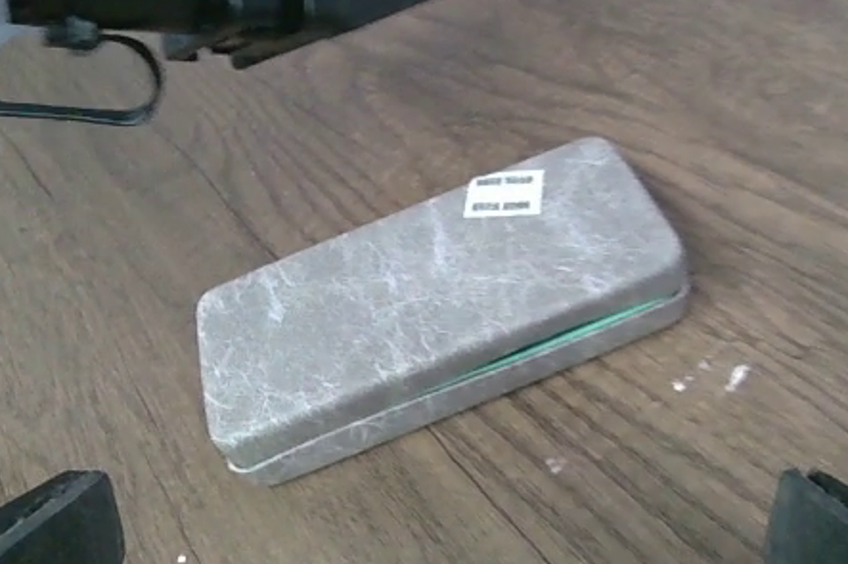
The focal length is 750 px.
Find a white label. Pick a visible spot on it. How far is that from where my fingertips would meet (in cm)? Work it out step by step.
Where the fingertips would meet: at (443, 517), depth: about 9.5 cm
White label: at (504, 192), depth: about 26.1 cm
Ahead = object depth - fingertip depth = 26.1 - 9.5 = 16.6 cm
Right of the fingertips: about 2.4 cm
Down from the fingertips: about -5.4 cm
Distance = sqrt(ahead^2 + right^2 + down^2) = sqrt(16.6^2 + 2.4^2 + (-5.4)^2) = 17.6 cm
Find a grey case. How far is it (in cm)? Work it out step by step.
Position in the image: (525, 272)
Opposite edges: (206, 403), (660, 215)
Span in the image = sqrt((660 - 206)^2 + (403 - 215)^2) = 491 px
Real span: about 15.8 cm
Depth = focal length * real span / span in the image = 750 * 15.8 / 491 = 24.1 cm
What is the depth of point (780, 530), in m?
0.09
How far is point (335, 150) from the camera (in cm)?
35.2
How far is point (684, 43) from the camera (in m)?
0.33
